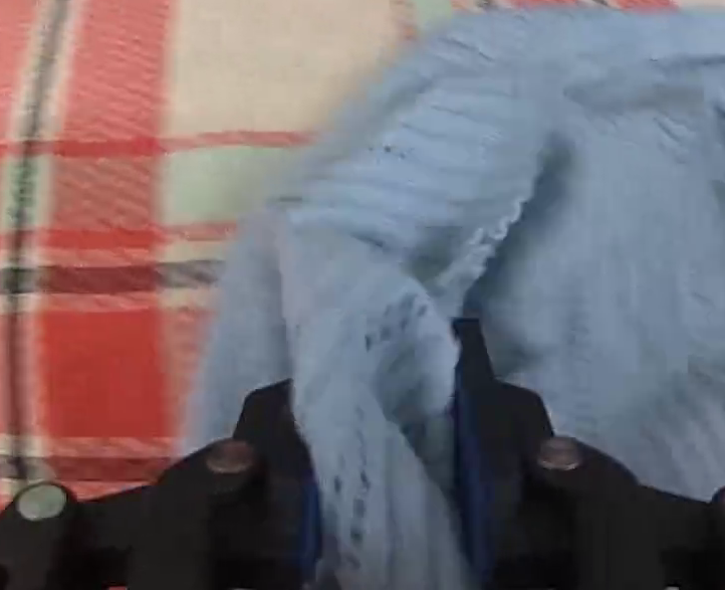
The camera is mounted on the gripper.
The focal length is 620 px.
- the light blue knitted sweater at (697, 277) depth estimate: 153 mm
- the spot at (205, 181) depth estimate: 165 mm
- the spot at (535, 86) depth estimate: 167 mm
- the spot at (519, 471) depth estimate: 84 mm
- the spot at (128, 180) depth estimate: 161 mm
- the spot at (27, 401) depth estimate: 139 mm
